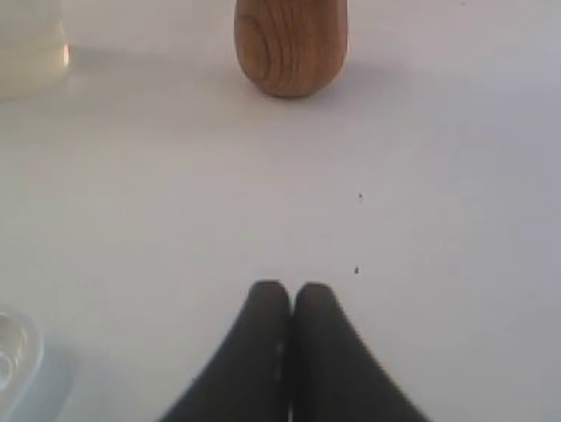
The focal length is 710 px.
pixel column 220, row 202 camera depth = 41.6 cm
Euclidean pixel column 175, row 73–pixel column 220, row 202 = 16.2 cm
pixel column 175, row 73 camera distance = 53.6 cm
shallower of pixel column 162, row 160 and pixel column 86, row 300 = pixel column 86, row 300
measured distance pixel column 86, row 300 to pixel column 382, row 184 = 18.2 cm
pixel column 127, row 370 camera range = 32.5 cm
